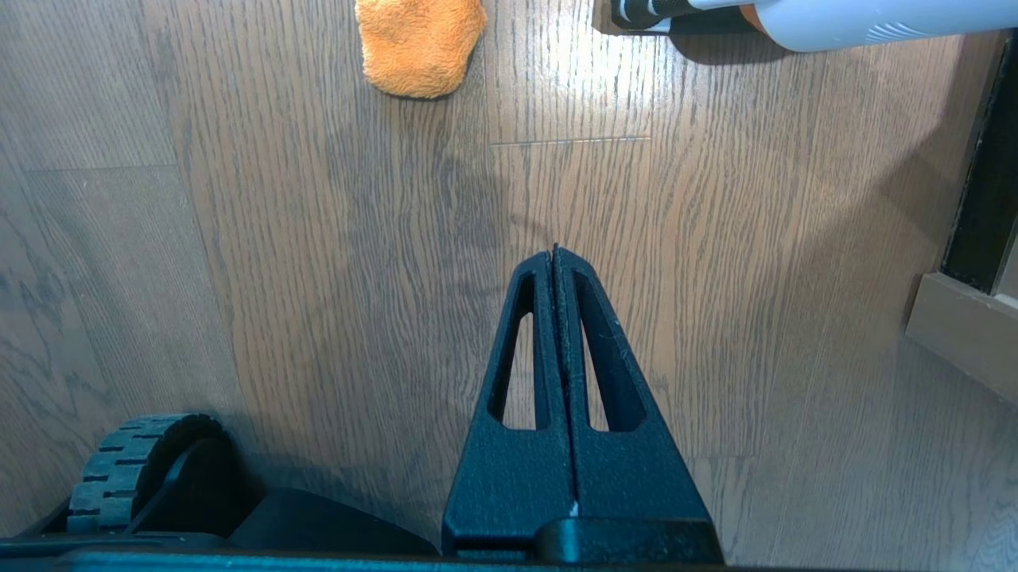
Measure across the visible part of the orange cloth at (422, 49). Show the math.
Actual size: about 7.9 cm
Edges: (363, 49), (472, 49)
Size in the image = 472 - 363 = 109 px
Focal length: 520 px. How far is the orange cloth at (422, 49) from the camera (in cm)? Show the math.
Distance = focal length * actual size / size in the image = 520 * 7.9 / 109 = 37.7 cm
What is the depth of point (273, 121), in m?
0.402
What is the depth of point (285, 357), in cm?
47.5
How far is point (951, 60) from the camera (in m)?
0.389
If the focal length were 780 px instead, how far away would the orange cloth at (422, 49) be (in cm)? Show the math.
Distance = focal length * actual size / size in the image = 780 * 7.9 / 109 = 56.5 cm
